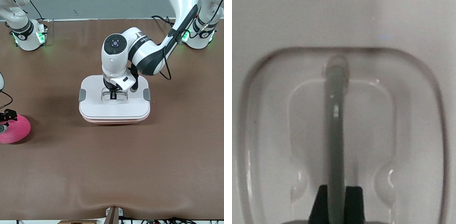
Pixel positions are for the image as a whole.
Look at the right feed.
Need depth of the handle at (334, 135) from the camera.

It's roughly 18 centimeters from the lens.

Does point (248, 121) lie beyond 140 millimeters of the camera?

yes

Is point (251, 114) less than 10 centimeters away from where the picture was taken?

no

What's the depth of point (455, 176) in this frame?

Its depth is about 19 centimeters.

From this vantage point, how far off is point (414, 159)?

Approximately 19 centimeters.

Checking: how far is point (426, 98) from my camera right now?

18 centimeters.

